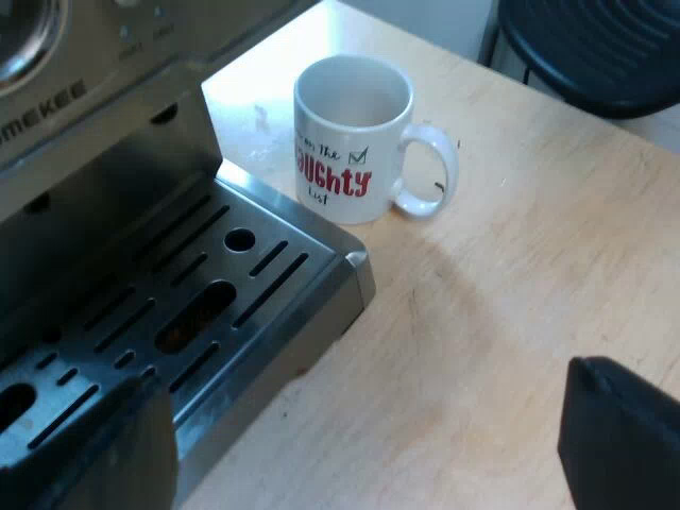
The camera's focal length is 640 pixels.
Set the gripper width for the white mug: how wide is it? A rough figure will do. My estimate is 104 millimetres.
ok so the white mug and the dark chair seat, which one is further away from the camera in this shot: The dark chair seat lies farther out.
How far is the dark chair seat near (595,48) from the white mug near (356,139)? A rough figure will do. I'd say 678 millimetres.
